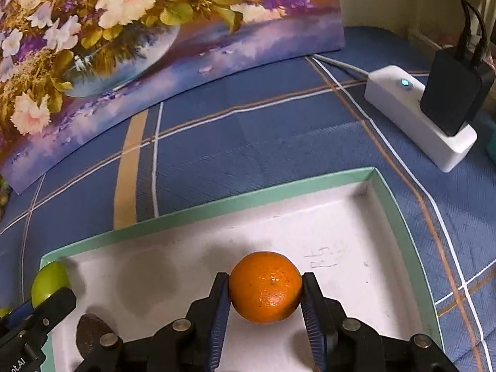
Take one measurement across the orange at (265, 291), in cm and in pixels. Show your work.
True size ≈ 3.3 cm
Endpoints: (265, 251), (265, 323)
Apparent size = 323 - 251 = 72 px
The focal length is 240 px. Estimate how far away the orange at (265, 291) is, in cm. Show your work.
Distance = focal length · true size / apparent size = 240 · 3.3 / 72 = 11.0 cm
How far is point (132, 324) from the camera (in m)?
0.149
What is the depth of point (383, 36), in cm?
27.7
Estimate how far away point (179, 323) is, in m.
0.075
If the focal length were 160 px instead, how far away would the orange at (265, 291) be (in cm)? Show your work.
Distance = focal length · true size / apparent size = 160 · 3.3 / 72 = 7.3 cm
